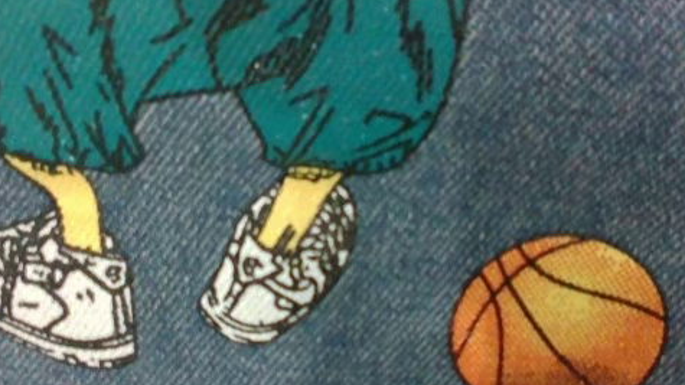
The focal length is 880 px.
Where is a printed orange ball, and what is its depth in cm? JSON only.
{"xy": [558, 325], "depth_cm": 11.9}
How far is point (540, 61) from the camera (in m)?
0.103
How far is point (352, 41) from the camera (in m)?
0.103
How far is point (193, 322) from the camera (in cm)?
12.1
